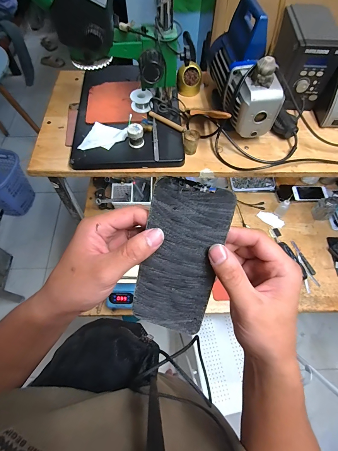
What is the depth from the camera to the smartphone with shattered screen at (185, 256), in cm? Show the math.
Edge pixels: (198, 183), (162, 326)
Physical span across the line of sight ≈ 14.5 cm
Span in pixels = √((198 − 162)² + (326 − 183)²) = 147 px
Focal length ≈ 250 px
Depth = focal length × physical span / span in pixels = 250 × 14.5 / 147 = 24.7 cm
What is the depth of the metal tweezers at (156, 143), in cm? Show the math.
Edge pixels: (154, 118), (156, 162)
Physical span across the line of sight ≈ 10.1 cm
Span in pixels = √((156 − 154)² + (162 − 118)²) = 44 px
Depth = focal length × physical span / span in pixels = 250 × 10.1 / 44 = 57.4 cm
